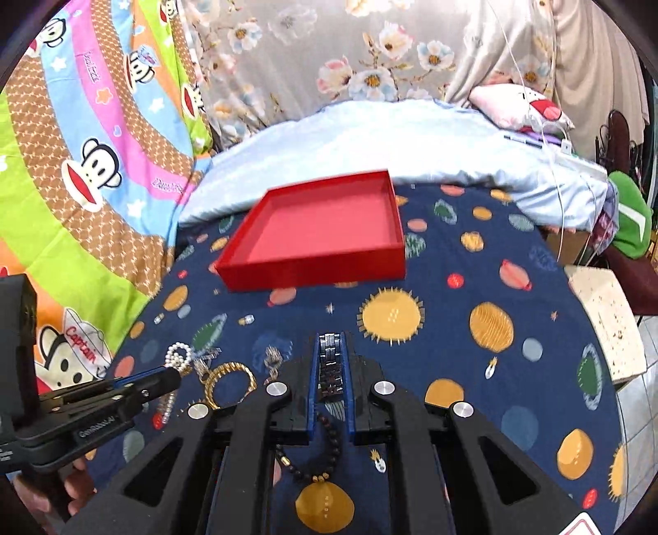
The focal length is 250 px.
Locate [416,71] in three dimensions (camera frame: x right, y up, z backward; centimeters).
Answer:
(38.3, 91.3, -80.8)

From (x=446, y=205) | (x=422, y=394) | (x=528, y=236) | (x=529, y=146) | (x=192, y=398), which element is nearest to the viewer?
(x=422, y=394)

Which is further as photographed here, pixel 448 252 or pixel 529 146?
pixel 529 146

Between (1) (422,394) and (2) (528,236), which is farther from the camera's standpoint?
(2) (528,236)

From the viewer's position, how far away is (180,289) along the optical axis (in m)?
0.385

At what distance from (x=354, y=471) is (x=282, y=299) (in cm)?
21.5

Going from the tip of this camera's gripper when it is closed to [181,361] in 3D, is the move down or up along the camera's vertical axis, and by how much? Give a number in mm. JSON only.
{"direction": "down", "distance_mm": 33}

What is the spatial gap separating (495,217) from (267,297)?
371mm

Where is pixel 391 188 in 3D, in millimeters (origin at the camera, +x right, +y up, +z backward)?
(97, 140, -379)

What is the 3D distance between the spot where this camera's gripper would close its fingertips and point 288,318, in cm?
16.8

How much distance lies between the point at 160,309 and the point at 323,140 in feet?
2.222

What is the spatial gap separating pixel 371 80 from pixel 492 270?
1.074 meters

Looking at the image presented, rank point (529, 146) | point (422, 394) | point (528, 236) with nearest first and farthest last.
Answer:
point (422, 394) < point (528, 236) < point (529, 146)

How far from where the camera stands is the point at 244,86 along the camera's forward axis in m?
0.913

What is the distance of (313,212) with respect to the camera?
46.0 centimetres

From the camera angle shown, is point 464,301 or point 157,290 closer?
point 464,301

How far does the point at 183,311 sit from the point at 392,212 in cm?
36.5

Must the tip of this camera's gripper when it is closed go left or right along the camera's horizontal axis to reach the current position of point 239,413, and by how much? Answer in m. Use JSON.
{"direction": "left", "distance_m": 0.027}

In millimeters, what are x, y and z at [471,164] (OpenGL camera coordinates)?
(291, 233, -432)

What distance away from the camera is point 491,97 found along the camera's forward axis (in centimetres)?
66.6

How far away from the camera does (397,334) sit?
24.1 cm

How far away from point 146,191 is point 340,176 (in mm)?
547

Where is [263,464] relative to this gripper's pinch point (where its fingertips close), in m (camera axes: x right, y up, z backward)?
(-0.016, -0.005, 0.085)

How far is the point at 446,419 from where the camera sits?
2.43 inches

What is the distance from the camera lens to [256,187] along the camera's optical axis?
54.2cm

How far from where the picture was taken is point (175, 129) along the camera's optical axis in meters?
0.683

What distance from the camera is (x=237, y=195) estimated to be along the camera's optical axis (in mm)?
538
